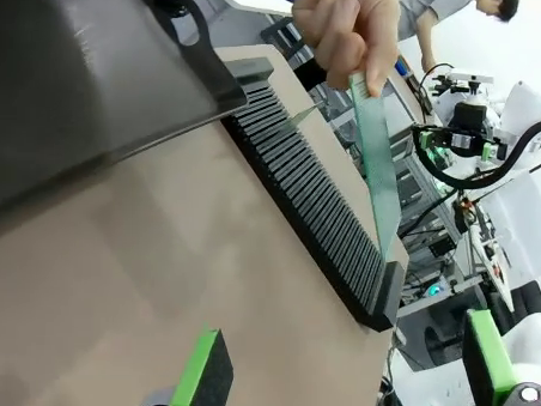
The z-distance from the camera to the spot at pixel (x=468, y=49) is 319.2 cm.
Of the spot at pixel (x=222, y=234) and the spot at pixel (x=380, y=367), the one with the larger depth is the spot at pixel (x=380, y=367).
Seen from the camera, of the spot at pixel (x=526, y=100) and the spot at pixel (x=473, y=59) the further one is the spot at pixel (x=473, y=59).
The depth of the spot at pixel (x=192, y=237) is 47.1 cm.
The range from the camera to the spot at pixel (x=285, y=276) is 57.1 cm.
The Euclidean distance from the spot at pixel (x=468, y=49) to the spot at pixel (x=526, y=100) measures 295.1 cm.
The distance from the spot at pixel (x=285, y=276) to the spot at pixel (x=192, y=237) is 15.7 cm.
